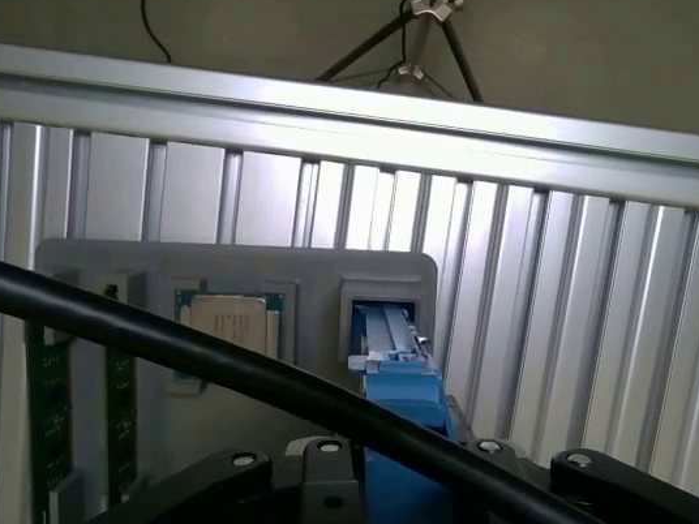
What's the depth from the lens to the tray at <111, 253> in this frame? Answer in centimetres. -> 26.0
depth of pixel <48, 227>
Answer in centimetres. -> 26.9
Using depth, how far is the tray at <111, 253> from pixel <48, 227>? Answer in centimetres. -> 4.0
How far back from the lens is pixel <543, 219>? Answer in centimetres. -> 26.7
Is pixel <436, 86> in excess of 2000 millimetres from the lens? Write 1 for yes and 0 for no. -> 0
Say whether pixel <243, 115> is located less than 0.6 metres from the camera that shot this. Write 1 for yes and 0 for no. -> 1
